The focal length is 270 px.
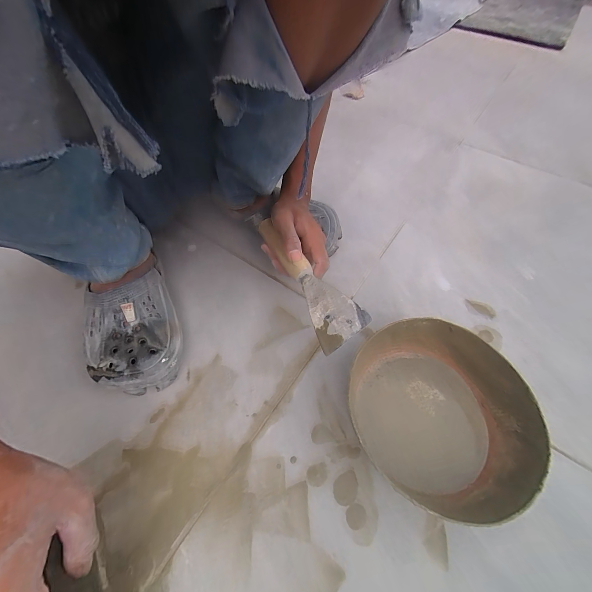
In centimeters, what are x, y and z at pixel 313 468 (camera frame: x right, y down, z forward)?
(2.0, 19.2, 29.8)

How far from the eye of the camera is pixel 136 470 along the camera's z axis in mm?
294

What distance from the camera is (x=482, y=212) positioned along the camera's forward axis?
1.674 ft

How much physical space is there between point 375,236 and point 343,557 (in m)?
0.434

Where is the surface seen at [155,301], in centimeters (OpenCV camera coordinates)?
(-18.3, 0.6, 35.2)

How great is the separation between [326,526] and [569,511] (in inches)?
10.40

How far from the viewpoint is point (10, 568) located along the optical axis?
16.1 cm

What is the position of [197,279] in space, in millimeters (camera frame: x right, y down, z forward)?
(-157, -27, 431)

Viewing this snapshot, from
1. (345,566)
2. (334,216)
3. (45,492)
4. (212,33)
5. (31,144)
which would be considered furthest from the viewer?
(334,216)

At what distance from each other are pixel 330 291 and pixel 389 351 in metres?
0.118

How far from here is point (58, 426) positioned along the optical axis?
30.8cm

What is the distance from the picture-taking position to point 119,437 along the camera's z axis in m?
0.310

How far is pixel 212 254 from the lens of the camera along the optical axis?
0.462 m

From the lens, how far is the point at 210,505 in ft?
0.916

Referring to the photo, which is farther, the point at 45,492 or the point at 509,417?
the point at 509,417

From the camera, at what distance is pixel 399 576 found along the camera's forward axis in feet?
0.841

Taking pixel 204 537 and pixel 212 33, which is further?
pixel 204 537

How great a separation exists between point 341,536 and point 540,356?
1.149 feet

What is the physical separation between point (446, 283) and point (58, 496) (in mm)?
507

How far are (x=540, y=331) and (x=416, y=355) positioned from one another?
0.212 metres

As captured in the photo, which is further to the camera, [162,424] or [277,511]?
[162,424]

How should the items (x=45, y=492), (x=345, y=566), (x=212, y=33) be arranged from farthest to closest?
(x=345, y=566) → (x=45, y=492) → (x=212, y=33)

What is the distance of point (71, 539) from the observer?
0.647 feet
